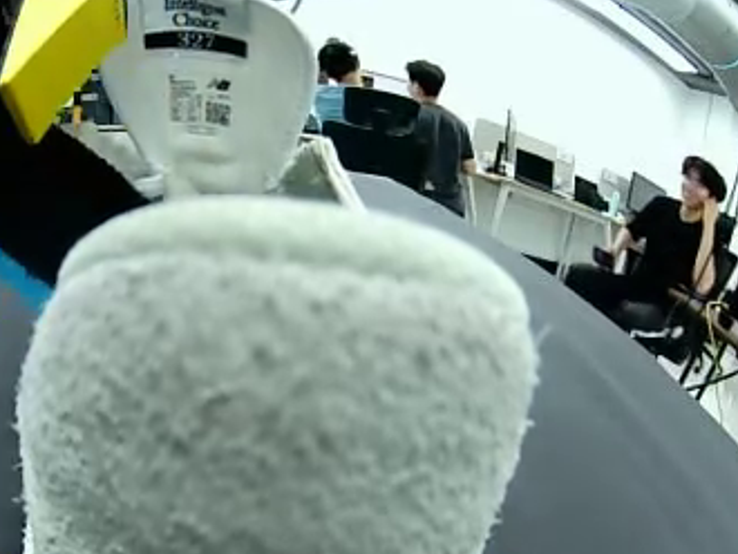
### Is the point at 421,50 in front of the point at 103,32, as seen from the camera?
No.

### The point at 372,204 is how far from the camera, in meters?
Approx. 0.71 m.

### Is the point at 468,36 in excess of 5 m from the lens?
No.

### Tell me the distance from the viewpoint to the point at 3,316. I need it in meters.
Approx. 0.21 m.

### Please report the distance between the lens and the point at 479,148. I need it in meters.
Approx. 3.42 m.

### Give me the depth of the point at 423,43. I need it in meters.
Approx. 3.17 m.

